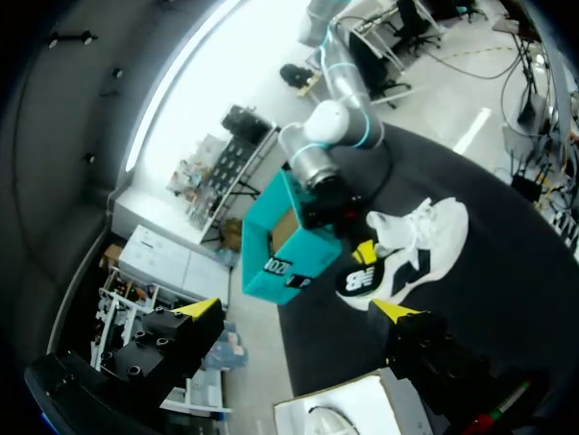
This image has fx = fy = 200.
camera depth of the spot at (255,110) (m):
2.784
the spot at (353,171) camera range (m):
0.659
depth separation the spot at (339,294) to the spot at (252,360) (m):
1.460
